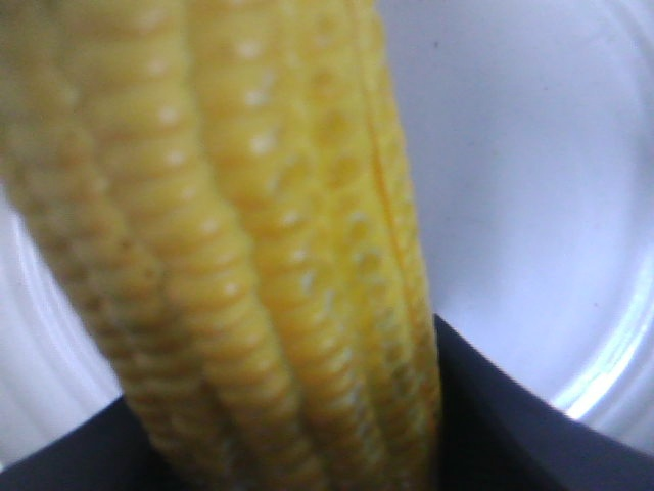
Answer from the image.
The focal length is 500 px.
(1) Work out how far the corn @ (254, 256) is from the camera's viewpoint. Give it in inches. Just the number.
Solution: 2
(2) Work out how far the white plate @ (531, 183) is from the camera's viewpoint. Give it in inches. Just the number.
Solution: 5
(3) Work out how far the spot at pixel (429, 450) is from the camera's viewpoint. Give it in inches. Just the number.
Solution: 3
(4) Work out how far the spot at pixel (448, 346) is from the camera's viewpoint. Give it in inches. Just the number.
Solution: 4
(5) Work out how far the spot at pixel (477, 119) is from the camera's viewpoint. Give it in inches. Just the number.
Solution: 4
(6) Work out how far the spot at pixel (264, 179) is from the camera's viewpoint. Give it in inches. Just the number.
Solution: 2
